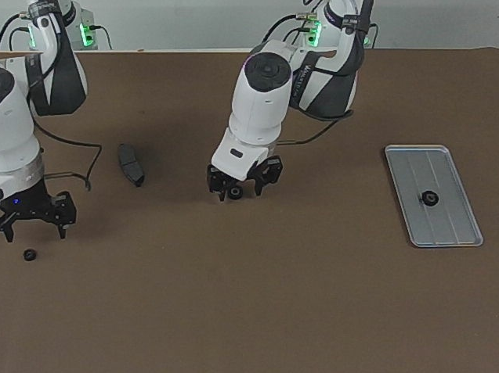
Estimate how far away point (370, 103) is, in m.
1.140
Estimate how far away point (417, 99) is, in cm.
115.1
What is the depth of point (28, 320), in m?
0.842
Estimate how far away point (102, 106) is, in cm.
113.5
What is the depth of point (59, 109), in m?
0.760
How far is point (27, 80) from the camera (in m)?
0.716
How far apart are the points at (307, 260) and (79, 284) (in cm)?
42.9
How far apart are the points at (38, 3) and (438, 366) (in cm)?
88.2
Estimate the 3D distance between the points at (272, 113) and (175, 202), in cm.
34.9
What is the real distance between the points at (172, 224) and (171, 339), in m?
0.218
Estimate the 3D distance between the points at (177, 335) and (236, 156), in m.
0.329
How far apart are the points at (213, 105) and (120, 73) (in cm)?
25.6
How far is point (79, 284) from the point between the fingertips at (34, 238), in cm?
11.8
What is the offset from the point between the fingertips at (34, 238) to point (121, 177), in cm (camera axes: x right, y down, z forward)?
13.4, -10.2, 13.7
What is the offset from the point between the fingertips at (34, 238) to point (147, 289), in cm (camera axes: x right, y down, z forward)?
20.7, 9.4, -0.3
